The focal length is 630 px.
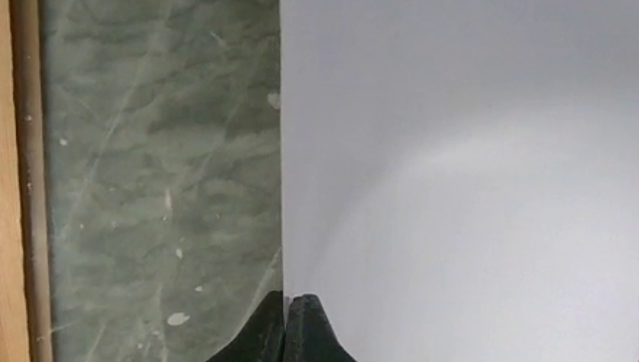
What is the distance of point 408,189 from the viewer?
0.258 m

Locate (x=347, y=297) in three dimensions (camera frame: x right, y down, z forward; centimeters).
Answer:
(1.2, 5.0, 26.5)

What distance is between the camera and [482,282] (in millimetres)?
285

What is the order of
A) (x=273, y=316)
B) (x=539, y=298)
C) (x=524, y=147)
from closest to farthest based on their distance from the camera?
(x=273, y=316), (x=524, y=147), (x=539, y=298)

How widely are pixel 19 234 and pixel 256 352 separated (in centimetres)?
13.8

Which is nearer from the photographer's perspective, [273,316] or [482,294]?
[273,316]

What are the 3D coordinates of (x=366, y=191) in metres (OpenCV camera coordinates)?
(0.019, 0.004, 0.252)

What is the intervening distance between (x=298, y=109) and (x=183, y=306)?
9.0 cm

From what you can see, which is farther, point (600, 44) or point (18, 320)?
point (600, 44)

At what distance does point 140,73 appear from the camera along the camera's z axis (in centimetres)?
21.8

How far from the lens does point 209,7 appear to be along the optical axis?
219 mm

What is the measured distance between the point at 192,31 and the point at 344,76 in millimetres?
56

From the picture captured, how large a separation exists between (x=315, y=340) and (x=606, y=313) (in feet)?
0.835

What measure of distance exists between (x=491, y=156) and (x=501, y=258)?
5.0 centimetres

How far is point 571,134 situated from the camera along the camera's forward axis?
0.274 m

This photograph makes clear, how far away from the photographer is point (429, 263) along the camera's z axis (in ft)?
0.895

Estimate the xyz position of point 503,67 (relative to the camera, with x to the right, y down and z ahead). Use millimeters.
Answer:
(73, -45, 254)

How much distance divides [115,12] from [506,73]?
0.149 metres

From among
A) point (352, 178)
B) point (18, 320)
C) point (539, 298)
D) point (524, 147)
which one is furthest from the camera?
point (539, 298)

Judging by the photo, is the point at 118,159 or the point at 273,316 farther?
the point at 118,159

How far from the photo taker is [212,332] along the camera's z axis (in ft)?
0.839

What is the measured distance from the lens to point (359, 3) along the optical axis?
0.229 meters

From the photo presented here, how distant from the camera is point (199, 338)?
0.255m
